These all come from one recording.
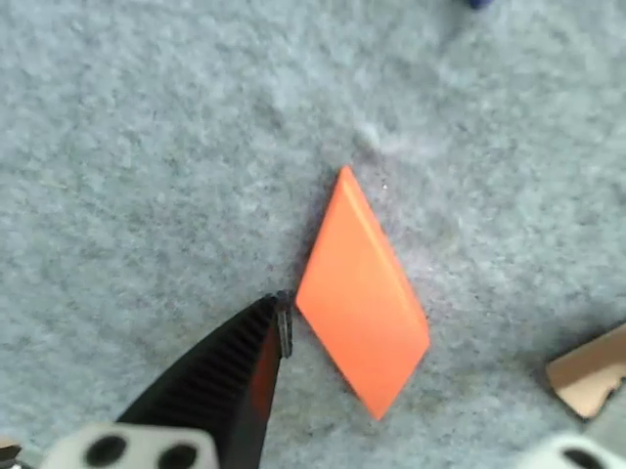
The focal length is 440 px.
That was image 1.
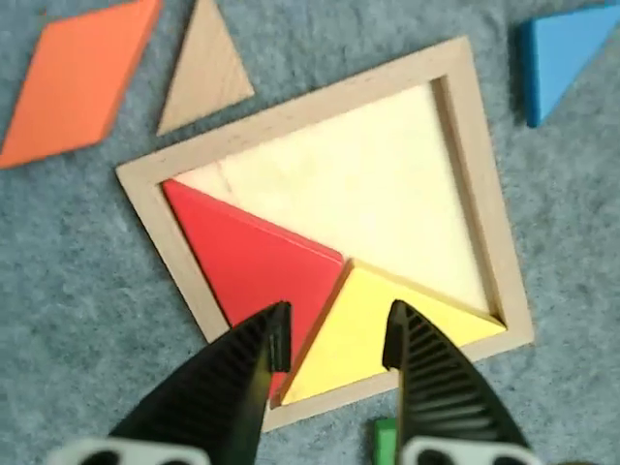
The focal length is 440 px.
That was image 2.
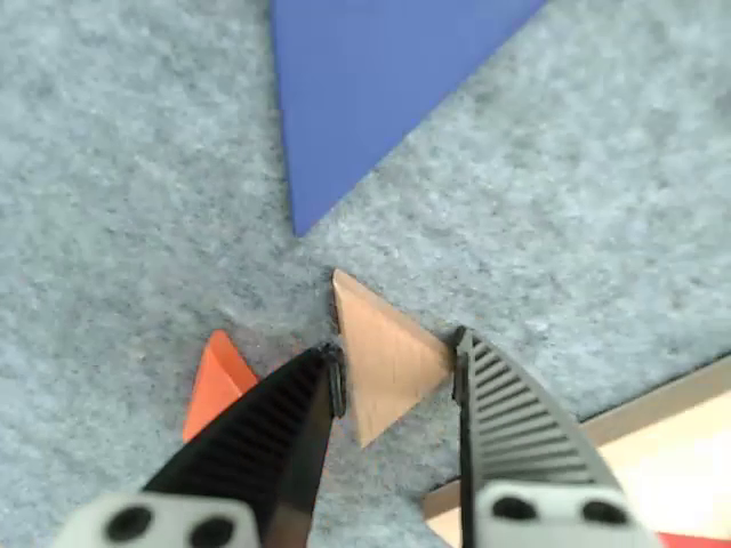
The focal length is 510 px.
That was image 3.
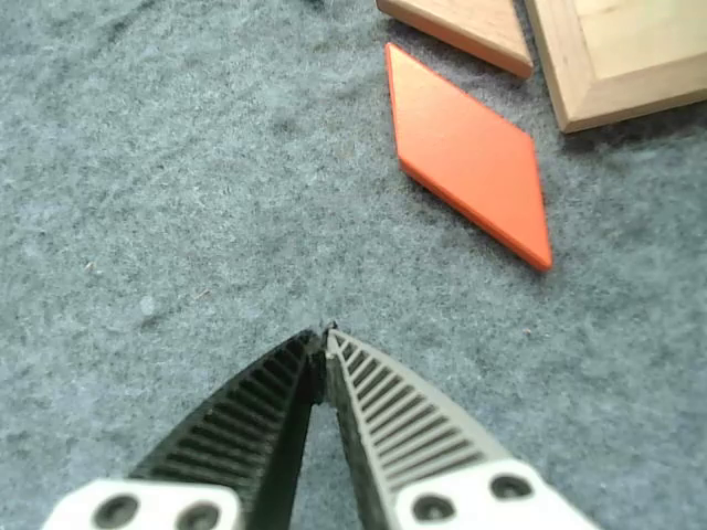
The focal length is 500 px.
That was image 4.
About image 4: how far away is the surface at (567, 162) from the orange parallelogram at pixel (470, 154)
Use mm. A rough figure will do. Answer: ~28mm
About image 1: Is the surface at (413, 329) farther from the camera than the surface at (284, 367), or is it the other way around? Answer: the surface at (284, 367)
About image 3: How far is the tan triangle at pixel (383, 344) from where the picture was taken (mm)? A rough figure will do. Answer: ~108mm
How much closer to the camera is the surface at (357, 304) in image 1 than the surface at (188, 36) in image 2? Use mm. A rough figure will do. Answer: 28mm
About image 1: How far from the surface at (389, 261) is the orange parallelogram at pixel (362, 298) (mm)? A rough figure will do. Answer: ~11mm
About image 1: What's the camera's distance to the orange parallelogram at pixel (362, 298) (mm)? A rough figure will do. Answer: ~102mm
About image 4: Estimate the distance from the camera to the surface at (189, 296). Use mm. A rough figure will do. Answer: ~149mm
